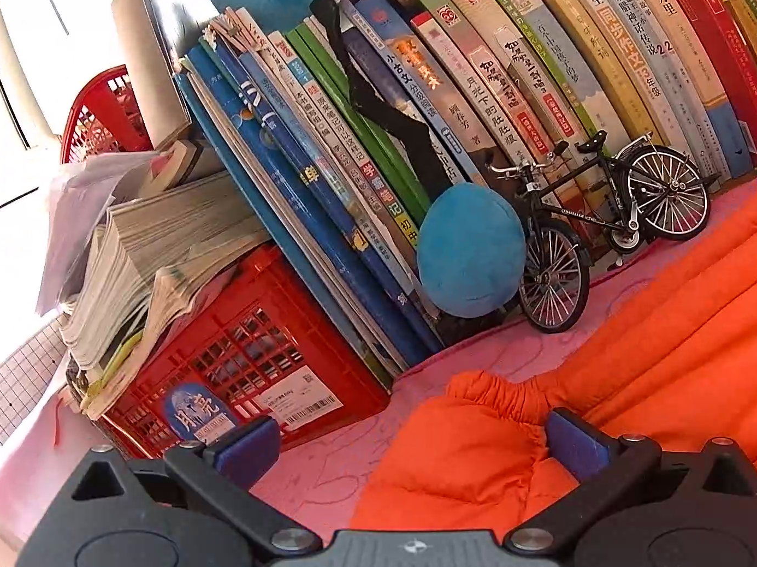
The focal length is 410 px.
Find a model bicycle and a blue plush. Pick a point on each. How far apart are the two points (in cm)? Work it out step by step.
Model bicycle: at (660, 198), depth ≈ 21.0 cm
Blue plush: at (472, 242), depth ≈ 21.5 cm
Offset in the image plane ≈ 12.5 cm
Depth offset = 21.5 − 21.0 = 0.5 cm
Straight-line distance = √(offset in the image plane² + depth offset²) = √(12.5² + 0.5²) = 12.5 cm
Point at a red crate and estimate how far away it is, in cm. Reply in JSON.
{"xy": [266, 330], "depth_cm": 27.2}
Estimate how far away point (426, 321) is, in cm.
27.6
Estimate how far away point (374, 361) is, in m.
0.290
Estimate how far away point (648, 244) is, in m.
0.225
